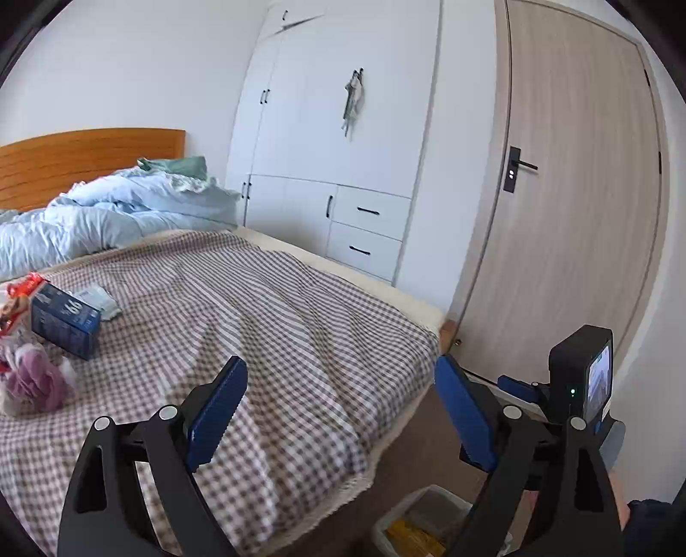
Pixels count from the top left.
Tell me how far into the scene the checked bed cover at (274,325) sits, measured from the camera.
=> 47.1 cm
what is distance of the point at (254,158) to the camera
=> 174.2 cm
What distance separates the point at (235,128) from the camera?
=> 184.9 cm
Let me check the distance from the point at (278,125) to the checked bed cover at (274,325).
=> 161.5 cm
Looking at this photo, what's the depth of the point at (127,248)?
=> 56.9 cm
What's the length of the vector from the point at (220,161) to the point at (127,248)?
=> 173.1 cm
